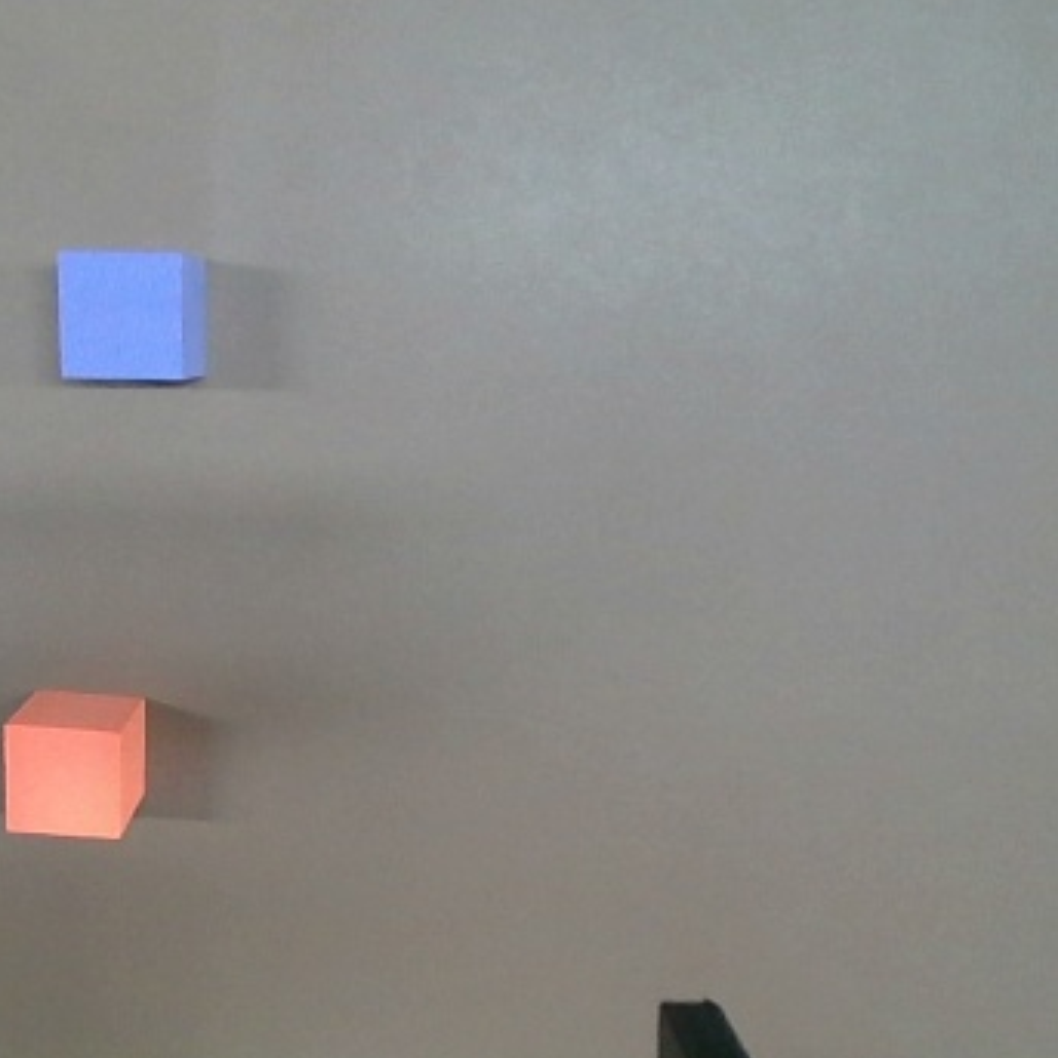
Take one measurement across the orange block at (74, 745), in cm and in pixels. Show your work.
Actual size ~ 7.8 cm
Endpoints: (74, 692), (74, 834)
Size in pixels = 834 - 692 = 142 px
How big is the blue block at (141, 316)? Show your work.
Actual size ~ 6.9 cm
Endpoints: (60, 316), (205, 316)
Size in pixels = 205 - 60 = 145 px
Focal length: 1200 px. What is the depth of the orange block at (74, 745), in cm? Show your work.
Distance = focal length * actual size / size in pixels = 1200 * 7.8 / 142 = 65.9 cm
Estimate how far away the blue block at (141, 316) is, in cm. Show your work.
Distance = focal length * actual size / size in pixels = 1200 * 6.9 / 145 = 57.1 cm
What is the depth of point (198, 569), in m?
0.653
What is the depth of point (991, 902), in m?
0.675
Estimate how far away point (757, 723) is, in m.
0.658
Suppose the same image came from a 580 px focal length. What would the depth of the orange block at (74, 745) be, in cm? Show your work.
Distance = focal length * actual size / size in pixels = 580 * 7.8 / 142 = 31.9 cm
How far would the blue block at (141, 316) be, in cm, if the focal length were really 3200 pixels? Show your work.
Distance = focal length * actual size / size in pixels = 3200 * 6.9 / 145 = 152.3 cm
